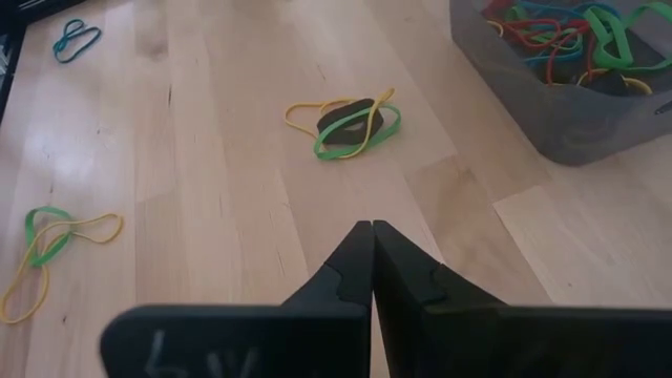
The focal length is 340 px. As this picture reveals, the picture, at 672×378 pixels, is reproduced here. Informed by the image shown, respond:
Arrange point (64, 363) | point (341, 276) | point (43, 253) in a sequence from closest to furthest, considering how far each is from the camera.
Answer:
1. point (341, 276)
2. point (64, 363)
3. point (43, 253)

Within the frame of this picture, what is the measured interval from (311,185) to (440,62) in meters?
0.17

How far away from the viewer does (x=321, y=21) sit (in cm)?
38.0

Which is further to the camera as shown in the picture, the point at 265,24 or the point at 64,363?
the point at 265,24

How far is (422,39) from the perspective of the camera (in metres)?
0.33

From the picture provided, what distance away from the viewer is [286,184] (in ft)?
0.95

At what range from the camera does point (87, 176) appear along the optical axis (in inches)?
13.62

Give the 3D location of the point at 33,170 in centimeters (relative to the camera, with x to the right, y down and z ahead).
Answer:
(-33.0, -1.9, 37.0)

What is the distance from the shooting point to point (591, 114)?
7.79 inches

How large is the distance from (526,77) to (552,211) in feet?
0.31

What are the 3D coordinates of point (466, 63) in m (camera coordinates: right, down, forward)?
(0.121, -0.113, 0.309)

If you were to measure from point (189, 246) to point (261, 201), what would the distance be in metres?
0.07

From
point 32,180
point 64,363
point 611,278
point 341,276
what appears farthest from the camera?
point 32,180

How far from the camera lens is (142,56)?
42.6 cm

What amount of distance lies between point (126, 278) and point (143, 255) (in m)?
0.02

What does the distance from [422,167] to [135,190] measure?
0.27 meters

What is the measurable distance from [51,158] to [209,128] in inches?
7.54

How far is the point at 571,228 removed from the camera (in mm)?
225

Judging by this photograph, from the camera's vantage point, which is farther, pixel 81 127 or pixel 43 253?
pixel 81 127

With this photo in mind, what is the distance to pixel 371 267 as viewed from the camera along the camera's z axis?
0.249 feet

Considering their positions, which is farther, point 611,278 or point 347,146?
point 347,146

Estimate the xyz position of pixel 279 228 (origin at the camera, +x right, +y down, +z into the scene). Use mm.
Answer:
(-43, 32, 272)

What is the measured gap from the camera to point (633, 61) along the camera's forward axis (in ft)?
0.87
